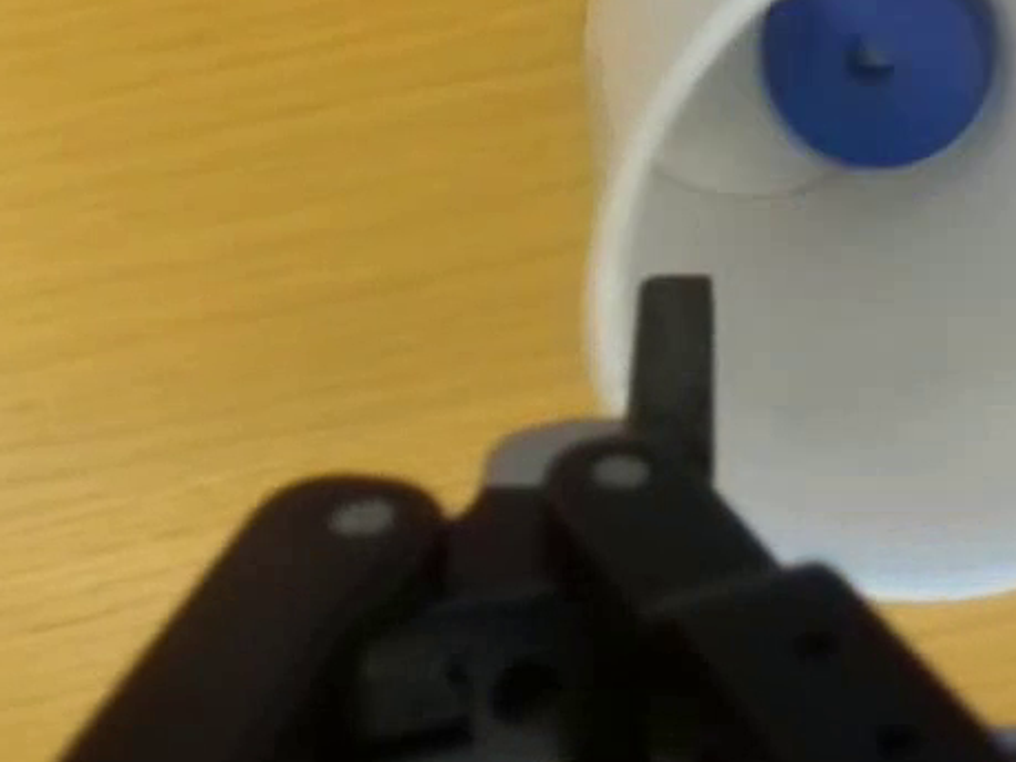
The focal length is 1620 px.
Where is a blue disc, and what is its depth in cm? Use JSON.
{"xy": [882, 32], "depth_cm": 27.3}
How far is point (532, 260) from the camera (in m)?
0.29
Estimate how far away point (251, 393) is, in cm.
29.3
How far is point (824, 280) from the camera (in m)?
0.27
